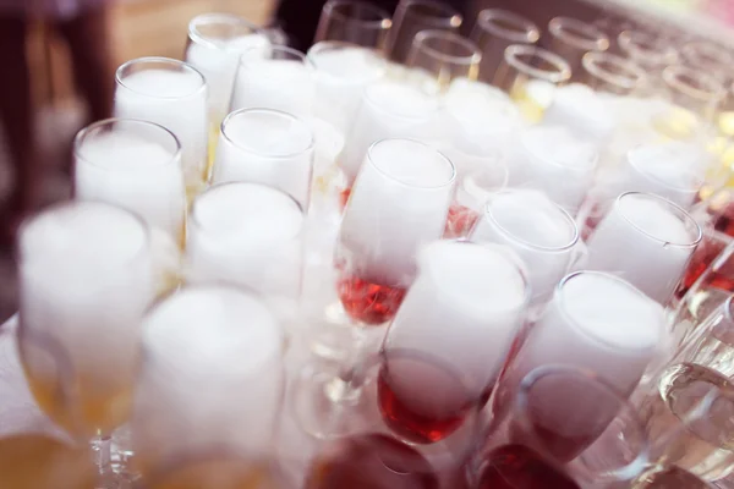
Estimate the distance that separates the champagne flute @ (137, 182) and the tall glass @ (83, 314).
=> Roughly 8.2 cm.
Depth of the glass rim @ (88, 203) from the viewer?
=> Roughly 43.7 cm from the viewpoint.
nearer the camera? the transparent glassware @ (377, 262) or the tall glass @ (83, 314)
=> The tall glass, it seems.
dist the glass rim @ (88, 203) to the transparent glassware @ (377, 262)?
=> About 14.6 cm, straight-line.
